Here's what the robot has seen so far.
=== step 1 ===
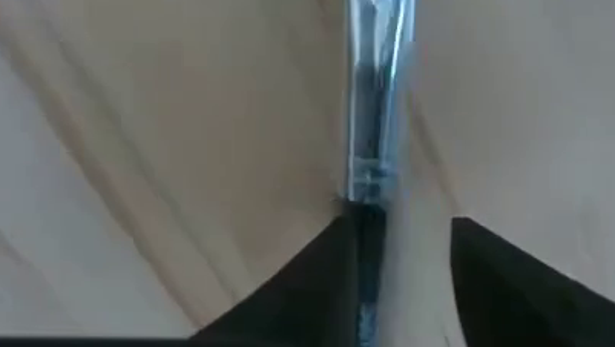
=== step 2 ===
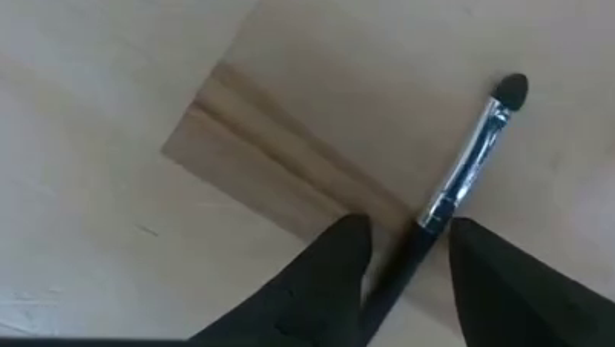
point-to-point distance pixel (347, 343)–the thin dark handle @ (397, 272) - 0.022 meters
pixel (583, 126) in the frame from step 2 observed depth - 0.094 meters
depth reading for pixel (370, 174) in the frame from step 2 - 0.096 meters
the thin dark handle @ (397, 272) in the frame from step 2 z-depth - 0.103 meters
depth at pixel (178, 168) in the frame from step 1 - 0.114 meters
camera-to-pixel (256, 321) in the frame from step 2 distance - 0.064 meters
